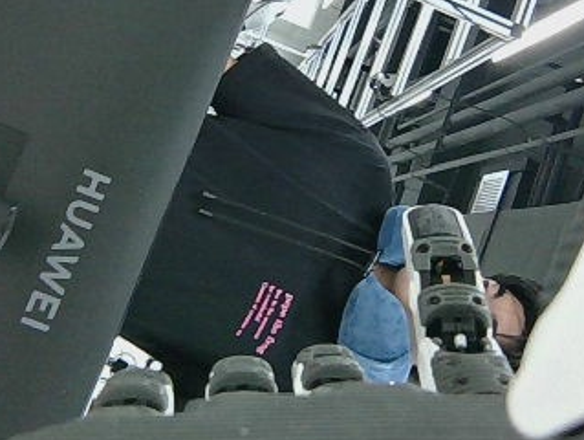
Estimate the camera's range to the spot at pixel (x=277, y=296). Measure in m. Roughly 1.29 m.
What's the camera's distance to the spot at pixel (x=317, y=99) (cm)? Roughly 137 cm.
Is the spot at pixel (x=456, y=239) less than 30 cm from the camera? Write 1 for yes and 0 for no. 1
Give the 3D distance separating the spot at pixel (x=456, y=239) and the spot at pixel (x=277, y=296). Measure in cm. Roughly 107 cm.
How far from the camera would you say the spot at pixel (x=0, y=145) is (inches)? Roughly 22 in.
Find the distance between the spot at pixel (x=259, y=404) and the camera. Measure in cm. Roughly 10 cm.
